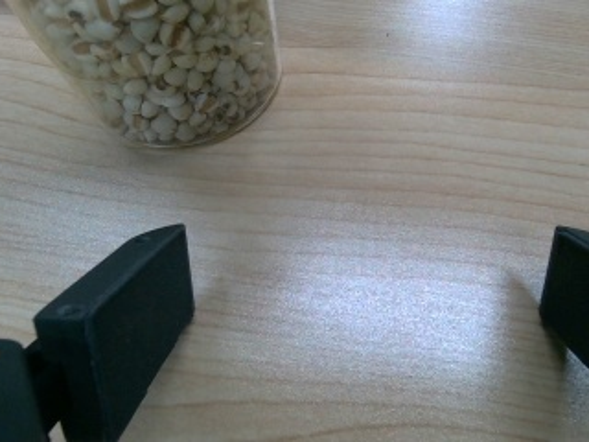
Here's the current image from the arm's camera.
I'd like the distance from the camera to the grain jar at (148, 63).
Along the camera's viewing axis, the grain jar at (148, 63) is 9.9 cm out.
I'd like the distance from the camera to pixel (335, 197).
Along the camera's viewing axis, pixel (335, 197) is 11.5 cm out.
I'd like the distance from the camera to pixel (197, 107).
Along the camera's viewing axis, pixel (197, 107) is 11.4 cm out.
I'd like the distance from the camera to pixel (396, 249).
Along the camera's viewing axis, pixel (396, 249) is 10.6 cm out.
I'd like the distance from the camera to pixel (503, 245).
Along the camera's viewing axis, pixel (503, 245) is 10.4 cm out.
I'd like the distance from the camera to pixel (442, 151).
Along the camera's viewing axis, pixel (442, 151) is 11.9 cm out.
